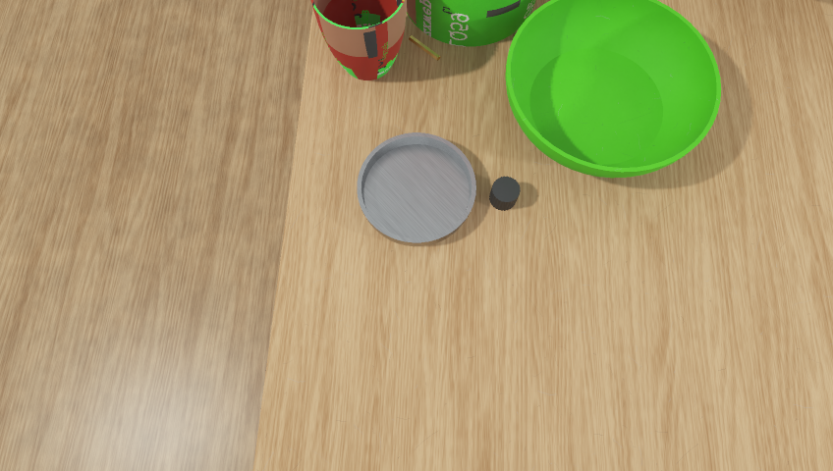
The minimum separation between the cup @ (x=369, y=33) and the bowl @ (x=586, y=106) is 0.084 metres.
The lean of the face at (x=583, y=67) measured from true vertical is 90°.
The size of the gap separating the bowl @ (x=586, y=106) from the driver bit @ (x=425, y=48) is 0.068 metres.
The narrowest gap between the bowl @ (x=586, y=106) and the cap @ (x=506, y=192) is 0.029 metres.
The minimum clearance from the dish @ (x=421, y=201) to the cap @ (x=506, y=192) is 0.012 metres.
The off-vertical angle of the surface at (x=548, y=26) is 26°.
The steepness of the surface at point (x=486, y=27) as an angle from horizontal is 87°.
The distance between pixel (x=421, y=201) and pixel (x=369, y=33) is 0.133 metres.
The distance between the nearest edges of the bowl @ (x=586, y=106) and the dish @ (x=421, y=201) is 0.048 metres.
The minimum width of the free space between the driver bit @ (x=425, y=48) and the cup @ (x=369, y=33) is 0.016 metres.
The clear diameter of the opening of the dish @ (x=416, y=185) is 0.087 metres.
